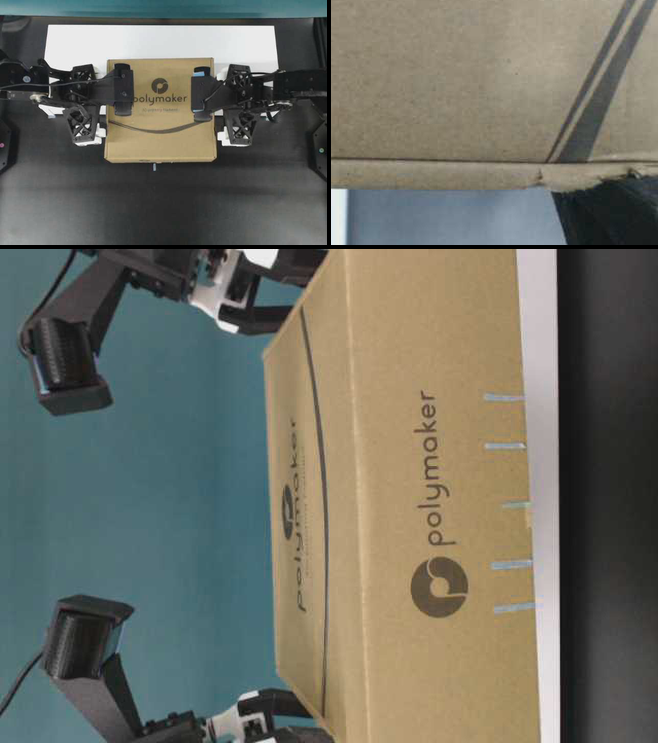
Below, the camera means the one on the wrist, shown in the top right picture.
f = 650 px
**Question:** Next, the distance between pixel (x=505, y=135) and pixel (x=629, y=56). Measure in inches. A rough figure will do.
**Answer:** 1 in.

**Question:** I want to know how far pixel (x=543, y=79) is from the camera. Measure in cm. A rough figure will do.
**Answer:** 11 cm.

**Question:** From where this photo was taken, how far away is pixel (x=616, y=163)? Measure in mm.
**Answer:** 116 mm.

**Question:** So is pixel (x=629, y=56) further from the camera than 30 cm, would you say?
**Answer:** No.

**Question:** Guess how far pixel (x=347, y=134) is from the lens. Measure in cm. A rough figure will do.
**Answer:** 11 cm.

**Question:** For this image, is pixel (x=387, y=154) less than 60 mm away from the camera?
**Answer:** No.

